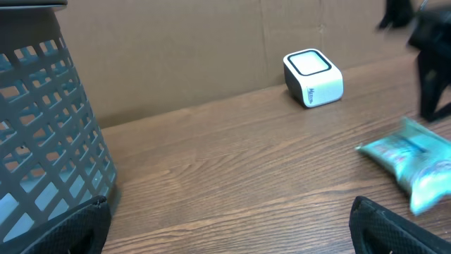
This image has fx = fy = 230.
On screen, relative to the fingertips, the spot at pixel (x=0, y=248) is lower.
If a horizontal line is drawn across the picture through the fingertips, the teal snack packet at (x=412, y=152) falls above it.
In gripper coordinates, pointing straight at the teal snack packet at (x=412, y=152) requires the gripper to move down.
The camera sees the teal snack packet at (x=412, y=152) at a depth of 27.9 centimeters.
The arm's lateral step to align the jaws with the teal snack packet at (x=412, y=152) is 23.0 centimeters right.
